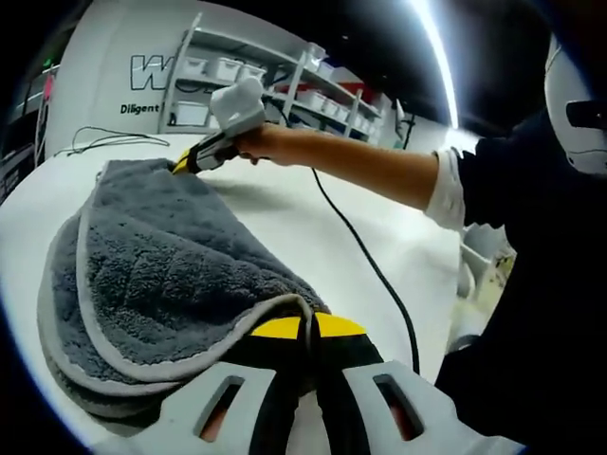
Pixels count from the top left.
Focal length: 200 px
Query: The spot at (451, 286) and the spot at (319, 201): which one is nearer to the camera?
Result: spot at (451, 286)
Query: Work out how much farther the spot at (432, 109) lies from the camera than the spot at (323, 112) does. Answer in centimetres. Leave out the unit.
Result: 94.5
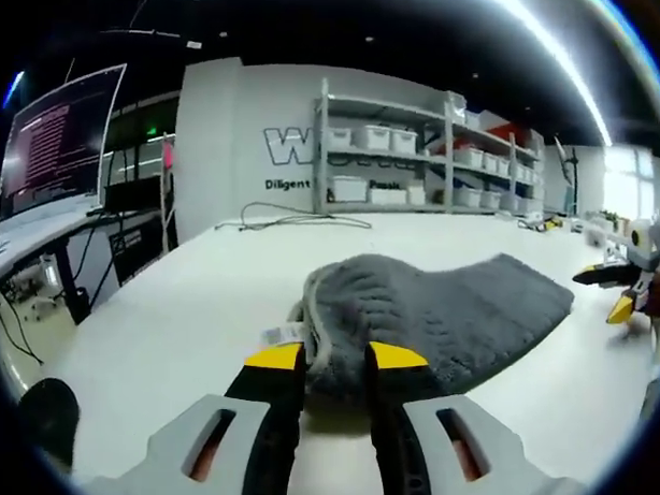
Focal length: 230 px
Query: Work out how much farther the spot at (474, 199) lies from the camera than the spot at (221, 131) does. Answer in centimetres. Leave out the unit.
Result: 35.4
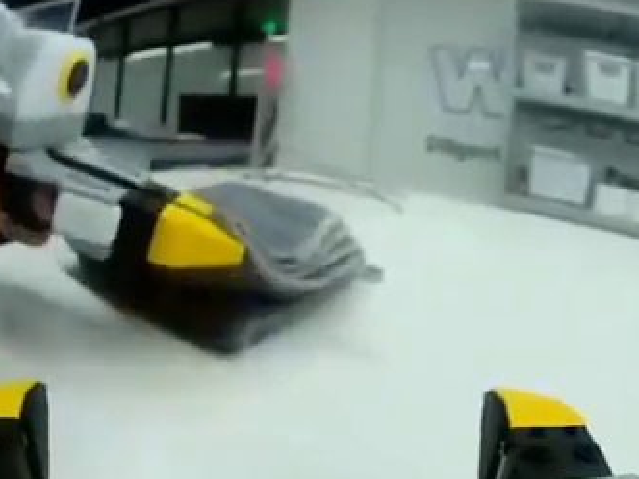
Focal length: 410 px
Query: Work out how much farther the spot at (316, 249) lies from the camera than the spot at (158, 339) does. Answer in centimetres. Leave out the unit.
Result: 6.0
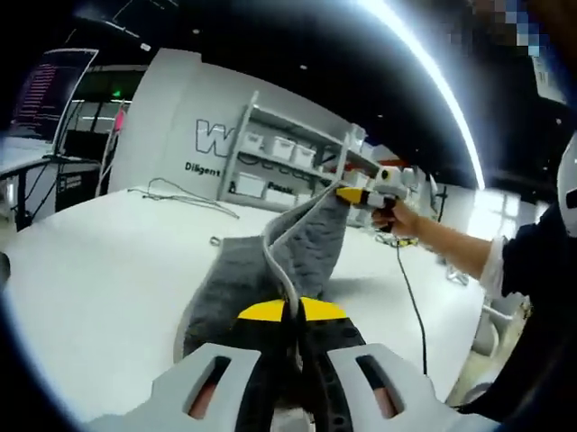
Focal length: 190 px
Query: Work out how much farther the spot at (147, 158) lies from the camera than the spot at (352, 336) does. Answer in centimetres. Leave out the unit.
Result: 203.1
